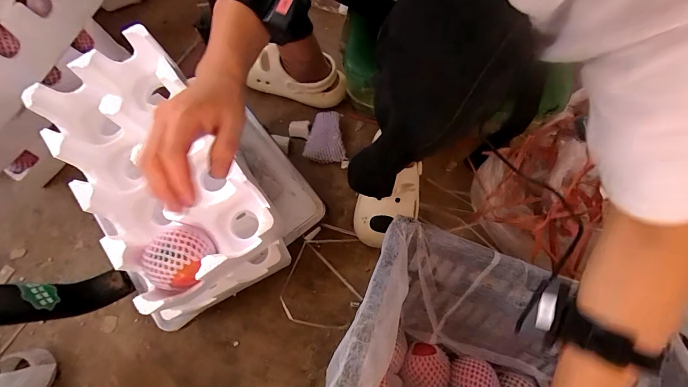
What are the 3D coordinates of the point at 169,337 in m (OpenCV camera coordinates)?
(-0.332, 0.273, 0.608)

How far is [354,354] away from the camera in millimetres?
272

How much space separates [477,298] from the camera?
17.79 inches

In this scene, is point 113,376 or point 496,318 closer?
point 496,318

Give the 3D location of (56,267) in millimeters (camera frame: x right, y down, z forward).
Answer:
(-573, 148, 637)

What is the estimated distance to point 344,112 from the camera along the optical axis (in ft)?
2.362

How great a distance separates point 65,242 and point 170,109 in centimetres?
61.5

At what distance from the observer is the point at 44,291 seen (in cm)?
47.9

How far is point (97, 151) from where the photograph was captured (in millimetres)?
446

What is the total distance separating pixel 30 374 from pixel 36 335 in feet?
0.481

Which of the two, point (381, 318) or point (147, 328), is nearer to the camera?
point (381, 318)

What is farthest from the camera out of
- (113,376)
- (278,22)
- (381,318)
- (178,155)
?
(113,376)

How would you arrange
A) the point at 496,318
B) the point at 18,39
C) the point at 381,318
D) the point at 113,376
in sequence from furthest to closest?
the point at 113,376, the point at 18,39, the point at 496,318, the point at 381,318

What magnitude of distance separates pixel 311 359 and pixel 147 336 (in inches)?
12.49

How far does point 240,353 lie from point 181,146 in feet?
1.586

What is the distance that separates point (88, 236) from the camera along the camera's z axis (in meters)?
0.666

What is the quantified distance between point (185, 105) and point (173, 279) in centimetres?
22.2

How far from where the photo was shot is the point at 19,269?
649mm

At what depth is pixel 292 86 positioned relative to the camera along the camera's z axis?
68.1 centimetres

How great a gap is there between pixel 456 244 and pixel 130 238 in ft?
1.403

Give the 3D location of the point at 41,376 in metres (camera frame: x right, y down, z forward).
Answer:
(-0.483, 0.291, 0.510)

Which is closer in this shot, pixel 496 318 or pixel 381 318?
pixel 381 318

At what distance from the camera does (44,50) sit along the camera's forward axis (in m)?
0.538
